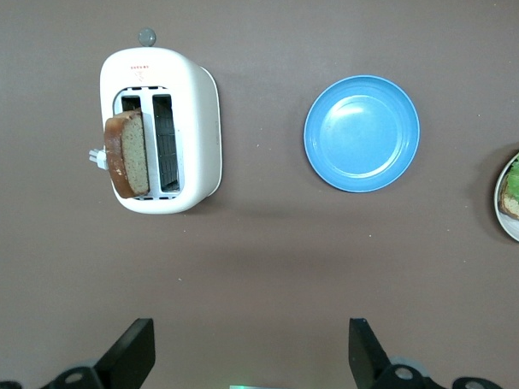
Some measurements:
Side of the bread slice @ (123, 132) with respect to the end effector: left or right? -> Left
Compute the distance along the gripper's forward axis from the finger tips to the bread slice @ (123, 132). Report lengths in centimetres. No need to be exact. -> Approx. 23 centimetres
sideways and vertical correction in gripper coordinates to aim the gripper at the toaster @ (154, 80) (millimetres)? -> Left 143 millimetres and up 192 millimetres
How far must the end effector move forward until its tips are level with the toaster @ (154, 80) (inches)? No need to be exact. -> Approx. 11 inches
